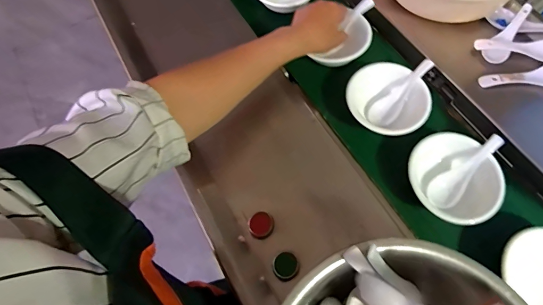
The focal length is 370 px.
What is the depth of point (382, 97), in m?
0.51
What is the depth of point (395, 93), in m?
0.52
